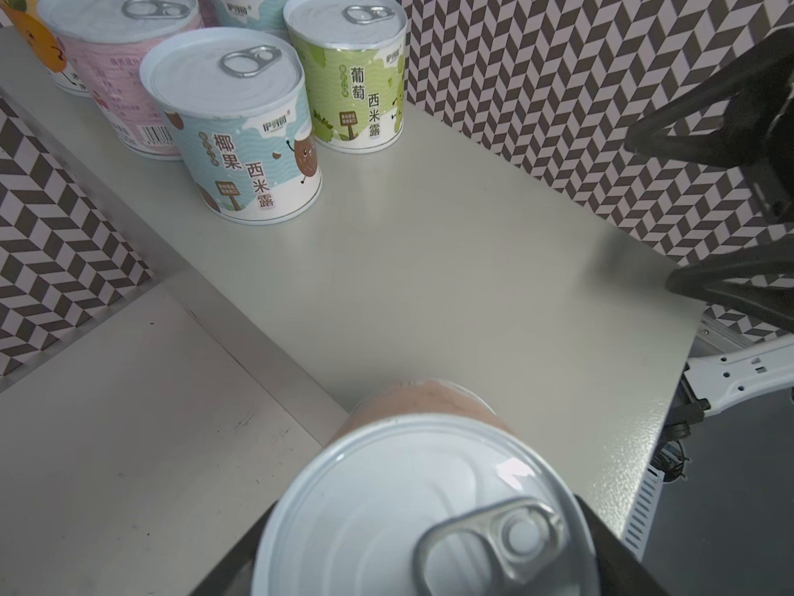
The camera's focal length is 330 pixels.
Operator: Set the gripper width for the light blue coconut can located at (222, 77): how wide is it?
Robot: 6.8 centimetres
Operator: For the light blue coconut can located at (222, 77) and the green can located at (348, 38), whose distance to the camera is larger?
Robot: The green can
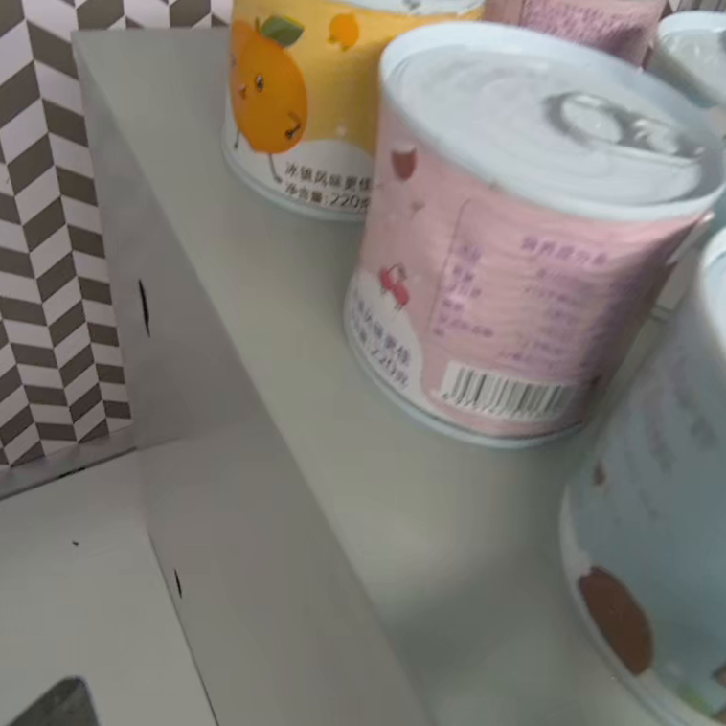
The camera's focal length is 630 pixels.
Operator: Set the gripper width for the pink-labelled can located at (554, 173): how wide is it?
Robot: 5.9 centimetres
